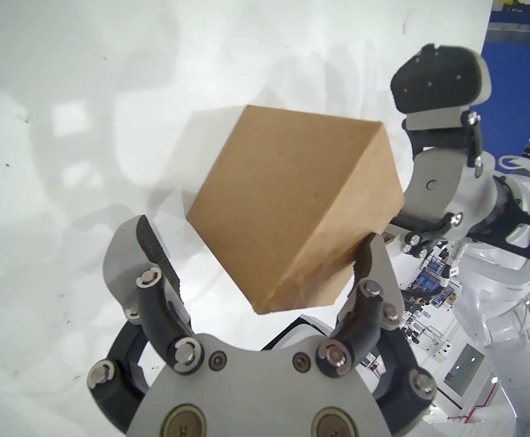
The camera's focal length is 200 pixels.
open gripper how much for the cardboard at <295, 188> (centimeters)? Approximately 9.5 centimeters.
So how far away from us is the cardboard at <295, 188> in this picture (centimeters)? Its depth is about 8.6 centimeters.
